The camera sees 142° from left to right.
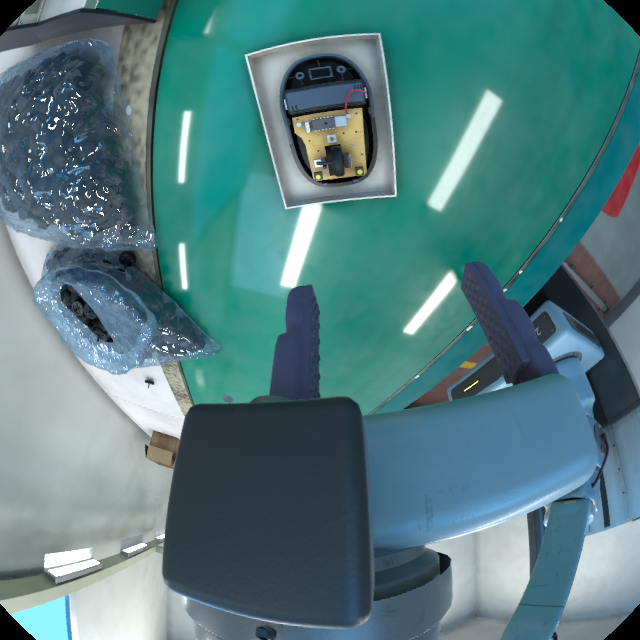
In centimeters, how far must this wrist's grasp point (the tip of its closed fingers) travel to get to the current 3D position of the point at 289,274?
15.3

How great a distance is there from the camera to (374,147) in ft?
0.509

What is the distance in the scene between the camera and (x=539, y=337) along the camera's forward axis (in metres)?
0.330

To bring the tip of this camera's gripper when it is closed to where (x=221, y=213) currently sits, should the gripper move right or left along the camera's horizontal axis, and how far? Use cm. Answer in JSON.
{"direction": "left", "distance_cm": 8.9}

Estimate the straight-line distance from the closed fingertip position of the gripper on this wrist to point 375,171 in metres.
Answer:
0.131

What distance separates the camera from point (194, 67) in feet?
0.358

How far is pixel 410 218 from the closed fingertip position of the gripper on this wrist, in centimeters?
14.6

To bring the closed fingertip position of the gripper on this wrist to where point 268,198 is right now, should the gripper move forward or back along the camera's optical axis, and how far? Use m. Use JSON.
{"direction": "forward", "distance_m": 0.083}

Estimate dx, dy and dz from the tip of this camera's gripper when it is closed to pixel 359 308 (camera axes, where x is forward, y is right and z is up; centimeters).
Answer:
(17.8, 4.7, 0.3)

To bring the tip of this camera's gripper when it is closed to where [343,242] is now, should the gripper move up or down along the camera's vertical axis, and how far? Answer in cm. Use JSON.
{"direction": "up", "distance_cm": 6.1}

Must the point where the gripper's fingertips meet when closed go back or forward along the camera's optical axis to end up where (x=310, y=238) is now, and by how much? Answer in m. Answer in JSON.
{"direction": "forward", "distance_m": 0.112}

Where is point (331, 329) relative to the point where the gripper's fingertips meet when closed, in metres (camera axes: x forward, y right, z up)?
(0.208, 0.016, -0.023)

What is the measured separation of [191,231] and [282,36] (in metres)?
0.194

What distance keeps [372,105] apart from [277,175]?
3.47 inches

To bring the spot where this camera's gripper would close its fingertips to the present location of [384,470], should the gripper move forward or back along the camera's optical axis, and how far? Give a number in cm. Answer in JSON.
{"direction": "back", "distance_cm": 7.3}

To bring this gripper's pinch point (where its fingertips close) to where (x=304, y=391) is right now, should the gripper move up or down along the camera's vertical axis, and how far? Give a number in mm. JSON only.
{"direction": "down", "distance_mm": 33}

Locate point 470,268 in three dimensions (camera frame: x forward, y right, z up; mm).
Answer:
(99, 66, 23)

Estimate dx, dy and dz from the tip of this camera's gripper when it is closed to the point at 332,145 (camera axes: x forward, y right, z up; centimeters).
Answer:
(4.4, 1.1, 12.0)

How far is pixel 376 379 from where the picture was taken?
421 mm

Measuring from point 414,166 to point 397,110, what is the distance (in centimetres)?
4.9
